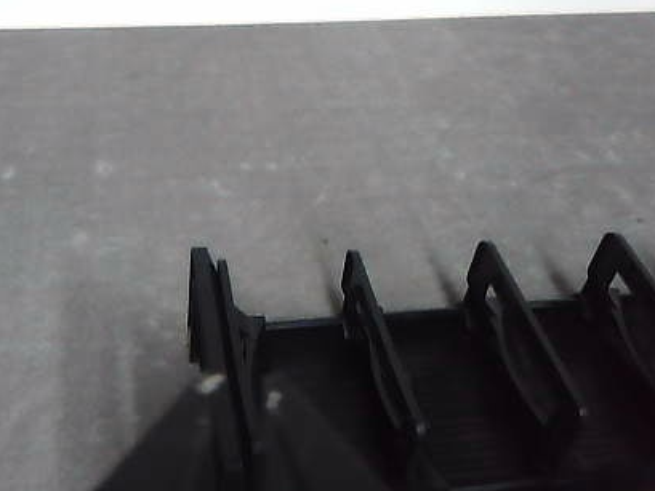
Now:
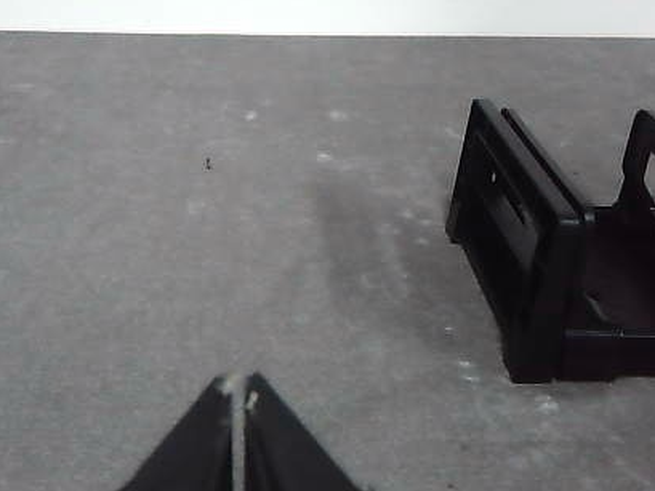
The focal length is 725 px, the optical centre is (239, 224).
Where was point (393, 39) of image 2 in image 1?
[181, 31]
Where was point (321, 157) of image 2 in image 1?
[76, 239]
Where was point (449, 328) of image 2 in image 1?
out of view
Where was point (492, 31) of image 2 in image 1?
[285, 15]
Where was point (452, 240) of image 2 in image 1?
[191, 359]
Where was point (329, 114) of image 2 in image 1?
[94, 166]
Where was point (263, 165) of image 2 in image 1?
[12, 258]
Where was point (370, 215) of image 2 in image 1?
[114, 328]
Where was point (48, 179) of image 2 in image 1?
out of view
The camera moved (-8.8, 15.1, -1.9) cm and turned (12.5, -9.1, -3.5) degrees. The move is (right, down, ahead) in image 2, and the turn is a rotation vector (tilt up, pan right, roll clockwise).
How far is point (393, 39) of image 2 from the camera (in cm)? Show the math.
Match in image 1: (181, 31)
Lens distortion: small
Corrected for the turn = (181, 31) rotated by (-12.5, 9.1, 3.5) degrees = (304, 194)
Disparity in y = 194 - 39 = 155 px
Pixels from centre = 194 - 224 = -30 px
Depth = (focal length · move down - pixels from centre · move ahead) / disparity = (725 · 15.1 - (-30) · (-1.9)) / 155 = (10947.5 - 57) / 155 = 10890.5 / 155 = 70.3 cm
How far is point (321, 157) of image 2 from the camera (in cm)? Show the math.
Match in image 1: (76, 239)
Lens distortion: small
Corrected for the turn = (76, 239) rotated by (-12.5, 9.1, 3.5) degrees = (186, 392)
Disparity in y = 392 - 157 = 235 px
Pixels from centre = 392 - 224 = 168 px
Depth = (focal length · move down - pixels from centre · move ahead) / disparity = (725 · 15.1 - 168 · (-1.9)) / 235 = (10947.5 - (-319.2)) / 235 = 11266.7 / 235 = 47.9 cm
